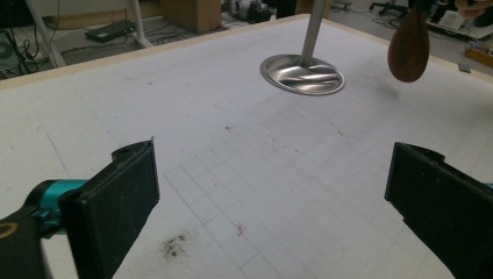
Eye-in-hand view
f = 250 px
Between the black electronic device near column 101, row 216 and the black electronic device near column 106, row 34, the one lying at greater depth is the black electronic device near column 106, row 34.
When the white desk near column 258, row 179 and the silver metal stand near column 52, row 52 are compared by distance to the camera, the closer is the white desk.
